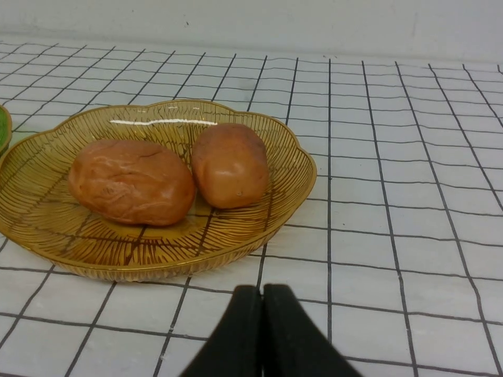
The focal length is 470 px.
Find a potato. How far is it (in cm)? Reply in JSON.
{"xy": [130, 177], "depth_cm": 33.5}
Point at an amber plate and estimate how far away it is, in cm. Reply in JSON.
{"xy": [105, 250], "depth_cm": 35.1}
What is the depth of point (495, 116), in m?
0.553
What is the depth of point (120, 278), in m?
0.299
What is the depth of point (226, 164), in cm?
34.9
